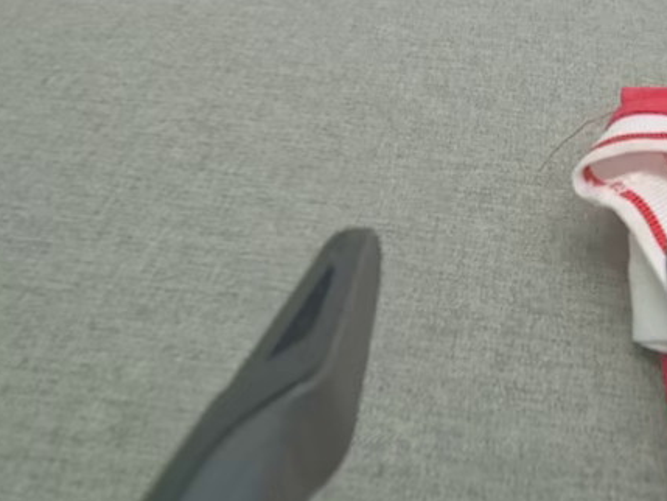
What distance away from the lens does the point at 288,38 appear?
270 millimetres

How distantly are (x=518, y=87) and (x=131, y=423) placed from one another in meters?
0.146

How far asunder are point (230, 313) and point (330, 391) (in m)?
0.103

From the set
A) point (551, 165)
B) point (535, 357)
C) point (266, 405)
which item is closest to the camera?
point (266, 405)

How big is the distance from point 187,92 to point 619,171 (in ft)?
0.444

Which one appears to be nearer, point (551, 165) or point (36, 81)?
point (551, 165)

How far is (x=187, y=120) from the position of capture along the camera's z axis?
0.239 metres

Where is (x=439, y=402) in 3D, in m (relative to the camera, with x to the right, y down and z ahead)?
(0.022, 0.032, 0.163)

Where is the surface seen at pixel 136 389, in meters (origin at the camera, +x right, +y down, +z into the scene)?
(-0.039, 0.028, 0.176)

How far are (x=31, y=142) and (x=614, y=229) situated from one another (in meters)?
0.163

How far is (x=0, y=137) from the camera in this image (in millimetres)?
243

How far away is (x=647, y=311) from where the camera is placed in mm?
163

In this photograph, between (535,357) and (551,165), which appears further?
(551,165)

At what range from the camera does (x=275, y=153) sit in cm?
22.5

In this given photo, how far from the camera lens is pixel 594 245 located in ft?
0.611

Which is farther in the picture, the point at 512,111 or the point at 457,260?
the point at 512,111

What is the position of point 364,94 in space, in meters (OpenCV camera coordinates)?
(0.010, -0.049, 0.242)

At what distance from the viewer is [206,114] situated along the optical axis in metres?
0.241

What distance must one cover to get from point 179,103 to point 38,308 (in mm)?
79

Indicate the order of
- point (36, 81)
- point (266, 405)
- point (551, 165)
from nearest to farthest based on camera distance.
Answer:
point (266, 405), point (551, 165), point (36, 81)

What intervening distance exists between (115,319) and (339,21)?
139 mm

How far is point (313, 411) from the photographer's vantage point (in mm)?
83

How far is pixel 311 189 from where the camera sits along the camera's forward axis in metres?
0.212
